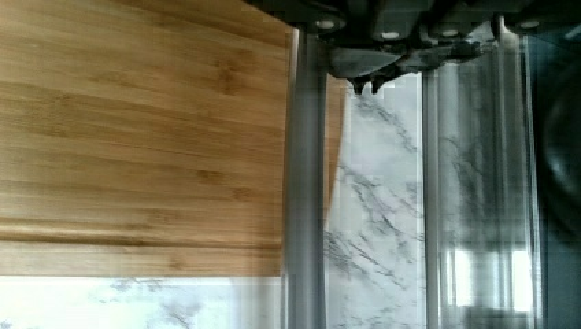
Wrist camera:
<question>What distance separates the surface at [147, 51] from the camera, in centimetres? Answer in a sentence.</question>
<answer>From the viewpoint of this photo, the surface at [147, 51] is 21.7 centimetres away.</answer>
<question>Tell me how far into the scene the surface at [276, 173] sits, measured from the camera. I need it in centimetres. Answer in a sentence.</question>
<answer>The distance from the camera to the surface at [276, 173] is 24.0 centimetres.</answer>
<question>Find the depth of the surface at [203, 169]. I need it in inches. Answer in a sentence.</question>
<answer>Relative to the camera, the surface at [203, 169] sits at a depth of 8.7 inches.</answer>
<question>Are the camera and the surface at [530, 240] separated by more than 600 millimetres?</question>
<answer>No.</answer>
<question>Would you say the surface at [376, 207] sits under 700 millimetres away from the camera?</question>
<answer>Yes.</answer>
